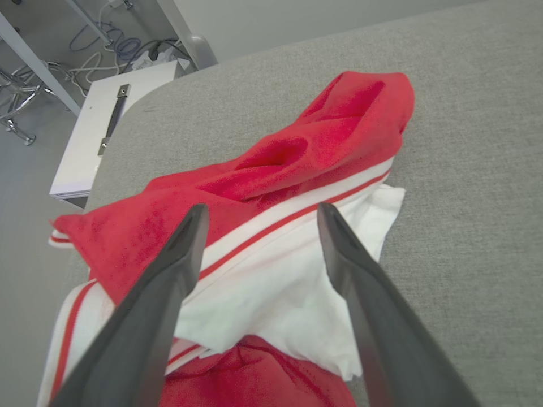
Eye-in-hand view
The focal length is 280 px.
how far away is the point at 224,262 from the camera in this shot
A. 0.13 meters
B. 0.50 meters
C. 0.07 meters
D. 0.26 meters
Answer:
A.
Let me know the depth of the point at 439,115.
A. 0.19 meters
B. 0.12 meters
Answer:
A.
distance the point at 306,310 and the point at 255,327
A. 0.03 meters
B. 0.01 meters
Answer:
A.
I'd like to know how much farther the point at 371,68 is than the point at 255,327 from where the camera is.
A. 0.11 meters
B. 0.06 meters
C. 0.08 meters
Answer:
C.
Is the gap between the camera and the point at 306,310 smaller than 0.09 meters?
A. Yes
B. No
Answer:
B.
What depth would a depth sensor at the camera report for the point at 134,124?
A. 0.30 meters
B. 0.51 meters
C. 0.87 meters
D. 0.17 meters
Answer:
A.
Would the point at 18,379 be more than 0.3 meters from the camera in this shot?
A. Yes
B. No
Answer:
A.
